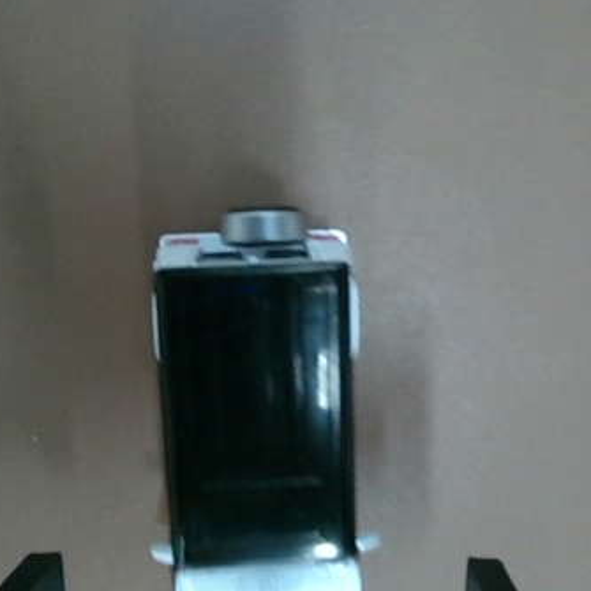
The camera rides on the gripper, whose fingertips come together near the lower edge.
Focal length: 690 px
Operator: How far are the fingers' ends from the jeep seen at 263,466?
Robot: ~28 mm.
